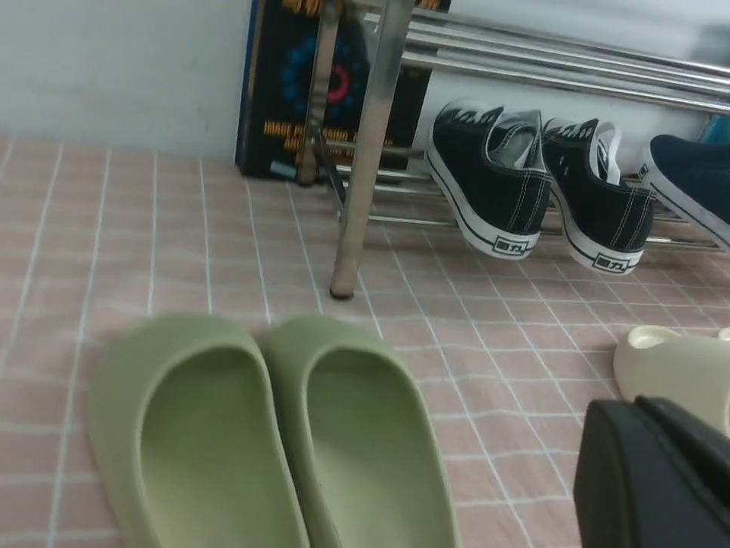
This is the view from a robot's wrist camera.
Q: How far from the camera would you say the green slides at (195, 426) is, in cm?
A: 45.3
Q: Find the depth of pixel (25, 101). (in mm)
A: 771
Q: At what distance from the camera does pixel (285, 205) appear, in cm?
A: 77.0
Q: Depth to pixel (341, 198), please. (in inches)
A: 28.0
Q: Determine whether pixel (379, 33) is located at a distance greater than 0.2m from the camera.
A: yes
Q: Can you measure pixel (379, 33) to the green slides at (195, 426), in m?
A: 0.308
